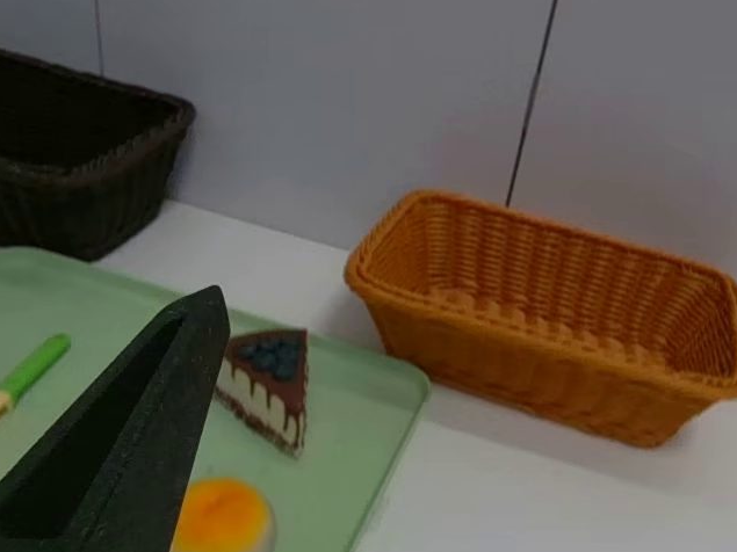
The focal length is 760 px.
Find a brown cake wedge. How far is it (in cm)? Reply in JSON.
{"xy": [264, 364], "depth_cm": 48.3}
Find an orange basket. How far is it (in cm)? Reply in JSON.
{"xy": [594, 370], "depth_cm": 49.4}
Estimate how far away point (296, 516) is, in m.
0.450
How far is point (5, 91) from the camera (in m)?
0.711
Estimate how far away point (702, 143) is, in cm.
58.7
